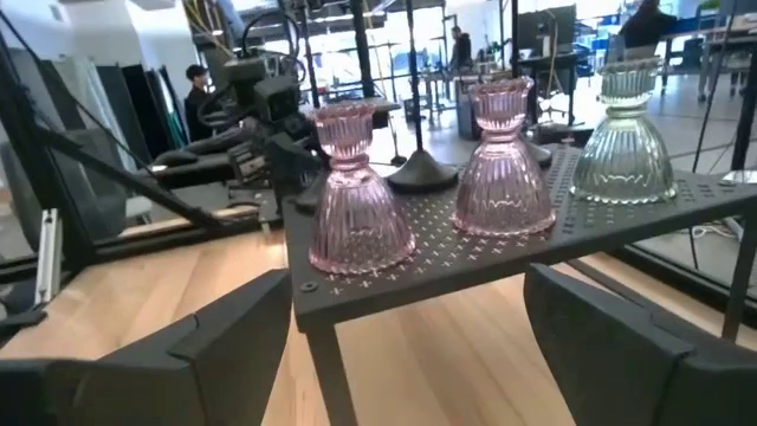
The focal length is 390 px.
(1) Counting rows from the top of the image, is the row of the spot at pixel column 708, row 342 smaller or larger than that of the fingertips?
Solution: The row number is larger for the spot at pixel column 708, row 342.
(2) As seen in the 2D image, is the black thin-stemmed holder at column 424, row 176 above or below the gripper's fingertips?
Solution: In the 2D image, the black thin-stemmed holder at column 424, row 176 is above the gripper's fingertips.
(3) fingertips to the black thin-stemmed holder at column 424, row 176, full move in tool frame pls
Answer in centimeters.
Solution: Shift 3.2 cm right, 3.3 cm down and 23.9 cm forward.
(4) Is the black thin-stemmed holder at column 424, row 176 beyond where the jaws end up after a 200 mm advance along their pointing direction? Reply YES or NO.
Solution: YES
